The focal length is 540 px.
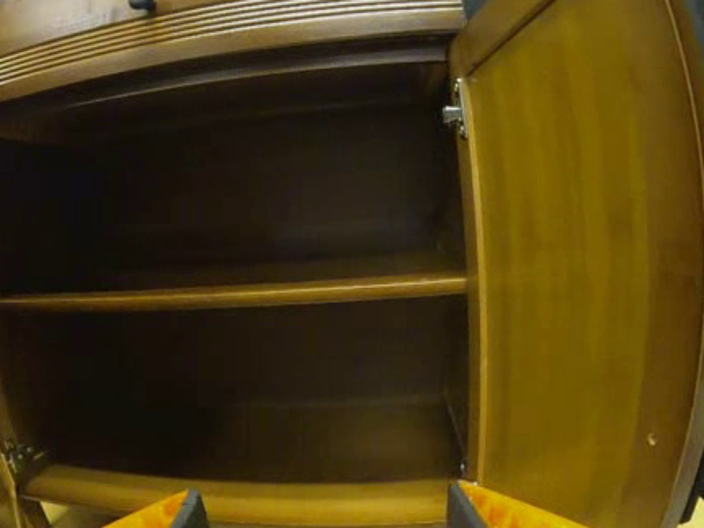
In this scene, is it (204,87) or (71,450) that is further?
(71,450)

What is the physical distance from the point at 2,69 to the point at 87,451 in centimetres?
61.6

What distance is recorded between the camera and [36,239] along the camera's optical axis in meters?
0.666

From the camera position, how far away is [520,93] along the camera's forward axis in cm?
30.3

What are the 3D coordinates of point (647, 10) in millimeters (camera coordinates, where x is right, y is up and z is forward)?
(109, 101, 146)

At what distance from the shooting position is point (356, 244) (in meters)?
0.863

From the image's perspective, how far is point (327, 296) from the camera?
480mm

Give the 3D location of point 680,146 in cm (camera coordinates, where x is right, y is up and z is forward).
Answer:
(11.3, 4.4, 14.9)

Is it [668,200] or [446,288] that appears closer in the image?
[668,200]

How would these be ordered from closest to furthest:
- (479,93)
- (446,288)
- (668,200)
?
(668,200)
(479,93)
(446,288)

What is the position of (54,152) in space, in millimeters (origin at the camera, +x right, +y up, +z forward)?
(-472, 200, 723)

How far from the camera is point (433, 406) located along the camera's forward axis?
859 mm

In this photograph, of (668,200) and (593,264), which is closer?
(668,200)

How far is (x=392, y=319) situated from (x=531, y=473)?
1.849 feet

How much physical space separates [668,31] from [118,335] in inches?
38.13

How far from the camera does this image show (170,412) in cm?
87.4

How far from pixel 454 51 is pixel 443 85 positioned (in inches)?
5.64

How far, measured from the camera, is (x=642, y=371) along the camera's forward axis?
0.619 ft

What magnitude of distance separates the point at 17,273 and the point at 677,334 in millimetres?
728

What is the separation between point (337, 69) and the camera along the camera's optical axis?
469 mm

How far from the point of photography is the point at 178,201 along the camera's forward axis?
86.9 centimetres

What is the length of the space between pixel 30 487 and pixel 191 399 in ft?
1.292

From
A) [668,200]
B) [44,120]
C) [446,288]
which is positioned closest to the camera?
[668,200]
